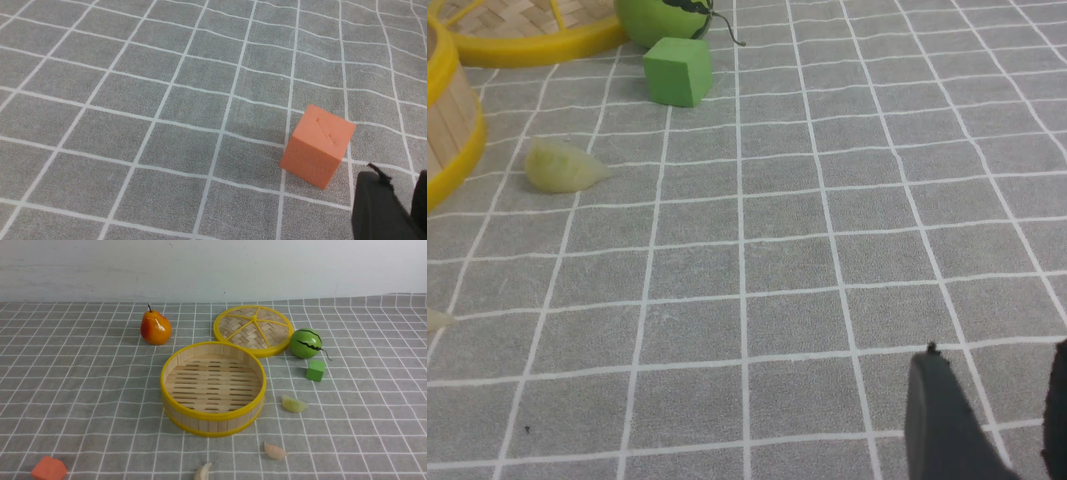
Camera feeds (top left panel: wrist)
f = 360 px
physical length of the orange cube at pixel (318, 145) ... 5 centimetres
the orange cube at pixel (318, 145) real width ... 3 centimetres
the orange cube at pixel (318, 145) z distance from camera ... 23 centimetres
